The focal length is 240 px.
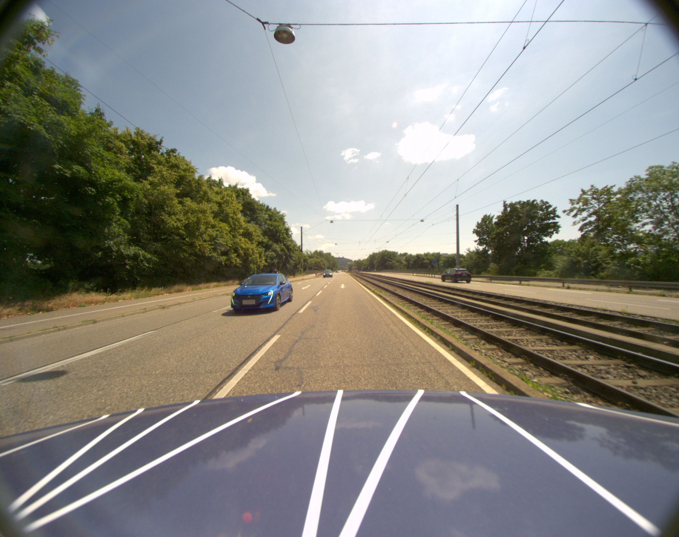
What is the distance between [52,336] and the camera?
6.79m

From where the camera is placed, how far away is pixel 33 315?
348 inches

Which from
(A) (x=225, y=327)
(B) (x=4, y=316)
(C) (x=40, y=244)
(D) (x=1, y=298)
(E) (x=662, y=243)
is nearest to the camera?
(A) (x=225, y=327)

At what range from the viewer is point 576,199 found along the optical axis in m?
26.2

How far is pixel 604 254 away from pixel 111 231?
35.9 metres

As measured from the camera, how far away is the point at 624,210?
19774mm

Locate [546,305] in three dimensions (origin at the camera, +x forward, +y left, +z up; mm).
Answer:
(9846, -8485, -1393)

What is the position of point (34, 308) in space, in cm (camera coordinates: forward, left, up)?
(935, 1200, -146)

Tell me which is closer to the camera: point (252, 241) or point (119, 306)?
point (119, 306)

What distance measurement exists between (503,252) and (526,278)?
33.3ft

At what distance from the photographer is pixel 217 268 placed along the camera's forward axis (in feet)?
75.0

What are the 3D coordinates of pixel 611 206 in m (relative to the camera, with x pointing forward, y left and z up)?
(23.75, -26.98, 6.42)

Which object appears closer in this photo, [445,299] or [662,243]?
[445,299]

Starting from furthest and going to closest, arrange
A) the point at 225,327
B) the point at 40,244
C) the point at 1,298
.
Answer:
1. the point at 40,244
2. the point at 1,298
3. the point at 225,327

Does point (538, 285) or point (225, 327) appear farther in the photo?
point (538, 285)

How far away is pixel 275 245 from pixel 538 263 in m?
34.5

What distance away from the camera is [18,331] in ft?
23.2

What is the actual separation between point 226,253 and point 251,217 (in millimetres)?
10994

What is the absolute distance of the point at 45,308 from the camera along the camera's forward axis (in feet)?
30.9

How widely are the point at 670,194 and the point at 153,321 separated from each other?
107ft

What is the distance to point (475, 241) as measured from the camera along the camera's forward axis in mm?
40348

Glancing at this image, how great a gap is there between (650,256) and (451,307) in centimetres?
2387

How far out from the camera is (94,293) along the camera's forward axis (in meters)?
13.4
